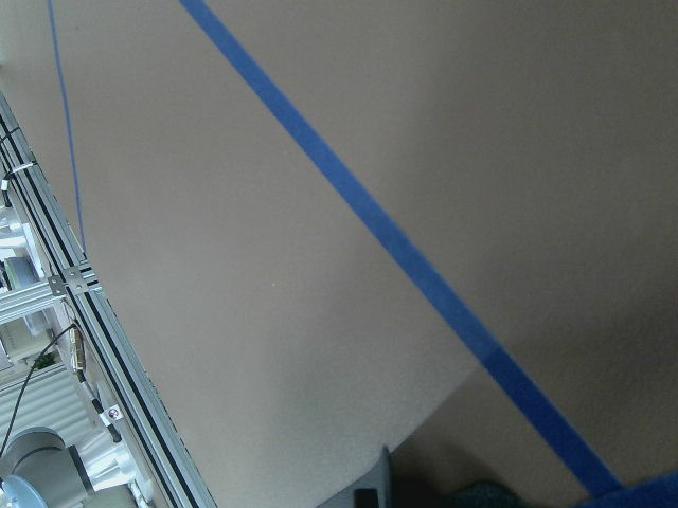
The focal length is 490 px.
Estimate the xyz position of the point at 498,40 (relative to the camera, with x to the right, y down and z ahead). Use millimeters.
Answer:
(32, -42, 98)

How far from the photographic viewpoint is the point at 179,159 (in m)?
0.25

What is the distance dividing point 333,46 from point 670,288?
10.0cm

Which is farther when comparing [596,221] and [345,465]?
[345,465]

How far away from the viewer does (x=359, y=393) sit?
186 mm

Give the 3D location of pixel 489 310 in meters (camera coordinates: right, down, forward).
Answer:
(0.038, 0.015, 0.123)

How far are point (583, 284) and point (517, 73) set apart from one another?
0.04m

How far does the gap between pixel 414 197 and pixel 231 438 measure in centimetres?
27.1

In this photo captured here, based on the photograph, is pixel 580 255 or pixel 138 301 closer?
pixel 580 255

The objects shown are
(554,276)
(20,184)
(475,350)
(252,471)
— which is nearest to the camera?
(554,276)

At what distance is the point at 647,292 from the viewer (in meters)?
0.09

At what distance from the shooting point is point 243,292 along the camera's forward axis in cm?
24.2

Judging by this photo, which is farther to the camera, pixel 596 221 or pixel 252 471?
pixel 252 471

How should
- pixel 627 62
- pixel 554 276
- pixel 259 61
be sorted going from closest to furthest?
pixel 627 62 → pixel 554 276 → pixel 259 61

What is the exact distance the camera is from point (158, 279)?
351 mm

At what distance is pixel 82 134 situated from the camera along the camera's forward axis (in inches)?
15.35

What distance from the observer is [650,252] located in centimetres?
8.9

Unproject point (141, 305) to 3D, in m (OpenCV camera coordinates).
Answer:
(-0.169, 0.045, 0.417)

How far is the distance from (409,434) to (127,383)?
1036mm

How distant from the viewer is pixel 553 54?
0.297 ft

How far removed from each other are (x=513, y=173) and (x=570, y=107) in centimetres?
1.8

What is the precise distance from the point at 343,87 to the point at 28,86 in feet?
1.63

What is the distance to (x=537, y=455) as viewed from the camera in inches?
4.96
